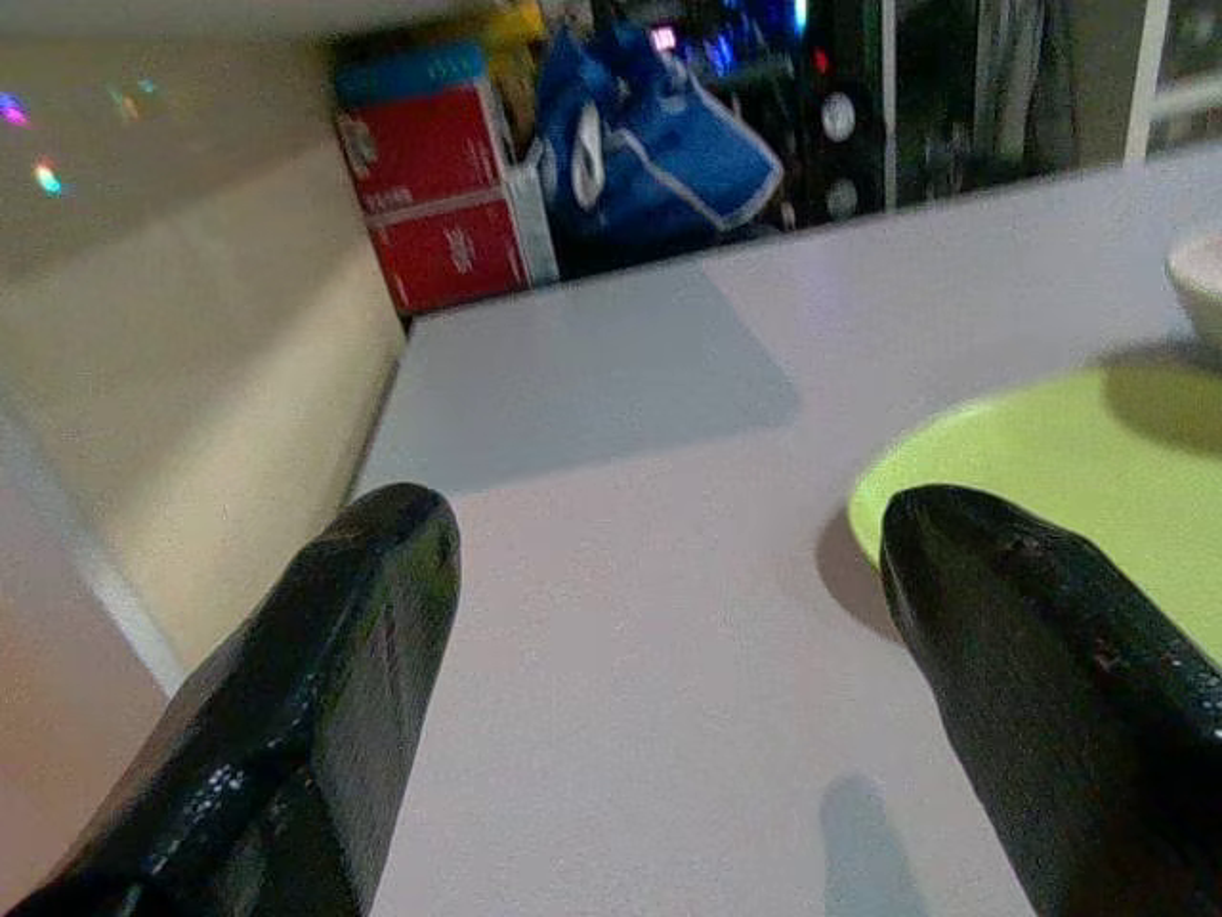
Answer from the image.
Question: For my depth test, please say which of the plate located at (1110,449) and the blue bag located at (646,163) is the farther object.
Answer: blue bag

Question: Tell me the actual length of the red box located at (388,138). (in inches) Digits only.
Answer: 6.0

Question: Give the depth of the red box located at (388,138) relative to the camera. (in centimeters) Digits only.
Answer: 77.1

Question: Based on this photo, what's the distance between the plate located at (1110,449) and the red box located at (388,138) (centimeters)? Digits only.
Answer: 68.7

